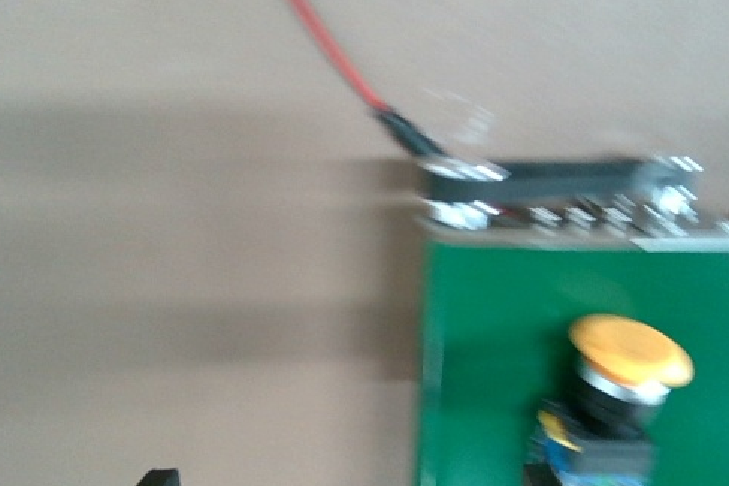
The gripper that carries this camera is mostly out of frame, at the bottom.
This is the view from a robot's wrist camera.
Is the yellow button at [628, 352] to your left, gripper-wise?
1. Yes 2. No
2. No
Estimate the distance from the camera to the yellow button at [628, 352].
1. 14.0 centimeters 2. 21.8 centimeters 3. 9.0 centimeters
2. 21.8 centimeters
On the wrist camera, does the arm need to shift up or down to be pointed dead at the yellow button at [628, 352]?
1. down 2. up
2. up
